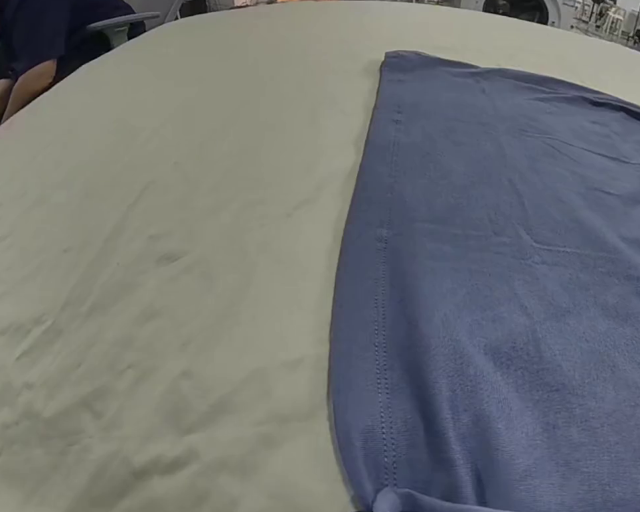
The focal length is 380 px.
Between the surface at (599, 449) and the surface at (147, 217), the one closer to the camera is the surface at (599, 449).
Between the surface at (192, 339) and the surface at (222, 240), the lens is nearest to the surface at (192, 339).
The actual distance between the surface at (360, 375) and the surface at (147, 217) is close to 0.155 m.
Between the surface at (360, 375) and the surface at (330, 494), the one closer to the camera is the surface at (330, 494).
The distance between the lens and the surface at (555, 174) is 0.217 m.
